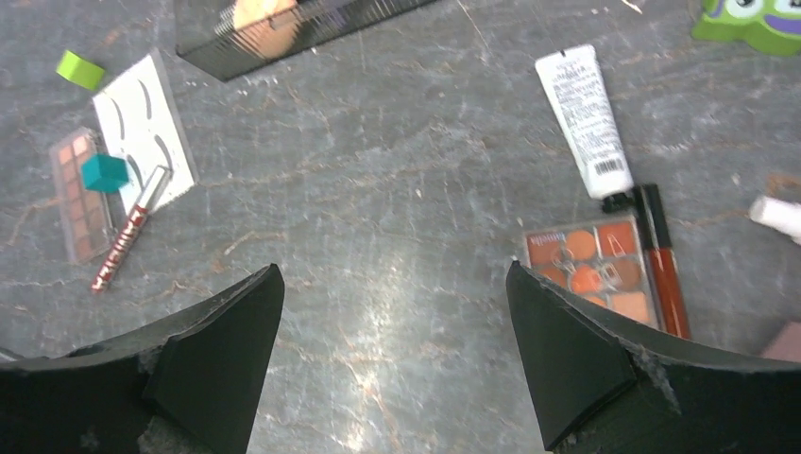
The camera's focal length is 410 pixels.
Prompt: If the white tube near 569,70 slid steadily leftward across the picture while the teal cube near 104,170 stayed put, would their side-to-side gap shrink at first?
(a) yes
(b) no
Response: (a)

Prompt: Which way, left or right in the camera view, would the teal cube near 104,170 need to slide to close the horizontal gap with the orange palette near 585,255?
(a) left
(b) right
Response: (b)

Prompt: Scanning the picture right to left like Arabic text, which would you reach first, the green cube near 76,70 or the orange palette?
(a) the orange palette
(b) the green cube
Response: (a)

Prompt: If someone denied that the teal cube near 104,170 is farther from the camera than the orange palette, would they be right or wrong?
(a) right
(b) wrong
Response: (b)

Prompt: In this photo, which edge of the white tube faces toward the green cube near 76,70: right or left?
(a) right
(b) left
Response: (b)

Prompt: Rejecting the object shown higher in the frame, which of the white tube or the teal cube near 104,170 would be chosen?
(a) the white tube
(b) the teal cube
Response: (b)

